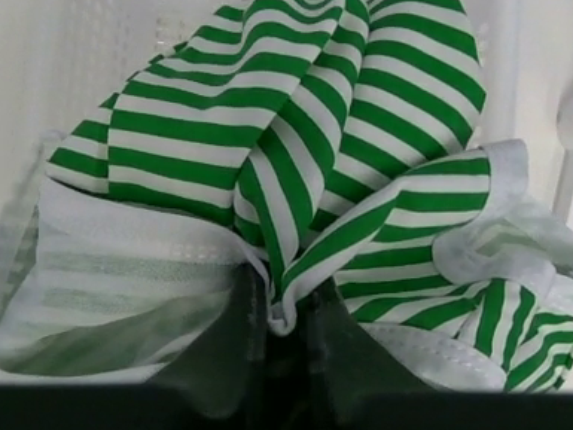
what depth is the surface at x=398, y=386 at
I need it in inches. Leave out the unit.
1.3

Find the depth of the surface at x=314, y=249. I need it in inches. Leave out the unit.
5.0

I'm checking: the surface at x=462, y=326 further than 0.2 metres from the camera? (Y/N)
N

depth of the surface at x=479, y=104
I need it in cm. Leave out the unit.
15.4

